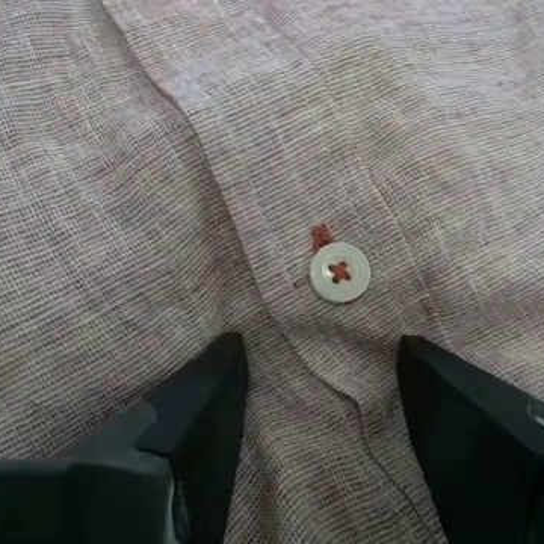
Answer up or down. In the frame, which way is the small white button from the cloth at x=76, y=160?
down
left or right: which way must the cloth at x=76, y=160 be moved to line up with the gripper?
right
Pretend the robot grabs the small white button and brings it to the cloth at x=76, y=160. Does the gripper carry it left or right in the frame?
left
